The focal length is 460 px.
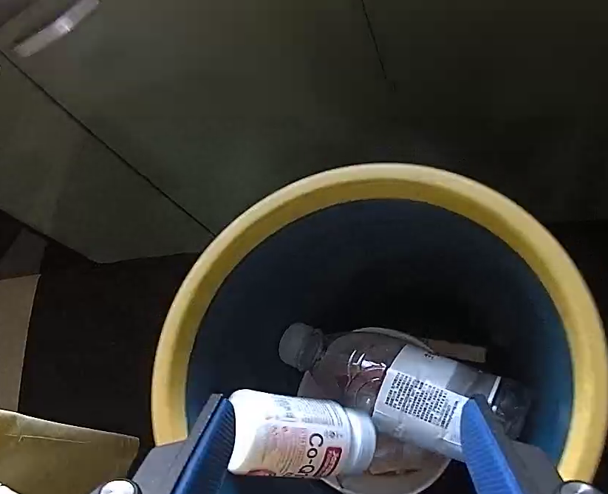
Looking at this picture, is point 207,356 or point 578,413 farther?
point 207,356

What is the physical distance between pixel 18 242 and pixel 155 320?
420mm

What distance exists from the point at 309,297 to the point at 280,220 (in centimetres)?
7.3

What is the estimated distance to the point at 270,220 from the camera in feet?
0.84

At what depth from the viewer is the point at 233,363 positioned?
277 millimetres

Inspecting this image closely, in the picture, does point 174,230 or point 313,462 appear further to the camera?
point 174,230

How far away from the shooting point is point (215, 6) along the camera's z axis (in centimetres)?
39.5

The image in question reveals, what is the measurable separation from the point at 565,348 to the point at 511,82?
0.38 metres

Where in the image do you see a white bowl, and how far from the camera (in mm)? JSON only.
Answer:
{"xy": [388, 485], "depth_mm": 301}

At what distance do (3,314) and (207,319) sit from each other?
1.50 m

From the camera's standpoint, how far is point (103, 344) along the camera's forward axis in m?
1.09

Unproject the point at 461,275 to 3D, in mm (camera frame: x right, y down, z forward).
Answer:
(95, 16, 263)

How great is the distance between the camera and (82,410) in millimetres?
1044

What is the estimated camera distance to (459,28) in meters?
0.40

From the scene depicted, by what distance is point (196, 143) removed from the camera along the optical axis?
619mm

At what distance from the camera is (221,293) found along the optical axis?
0.863 ft

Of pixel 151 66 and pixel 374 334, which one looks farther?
pixel 151 66

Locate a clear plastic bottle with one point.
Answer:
(411, 385)

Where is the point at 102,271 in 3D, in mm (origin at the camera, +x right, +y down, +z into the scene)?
(-568, 57, 1190)
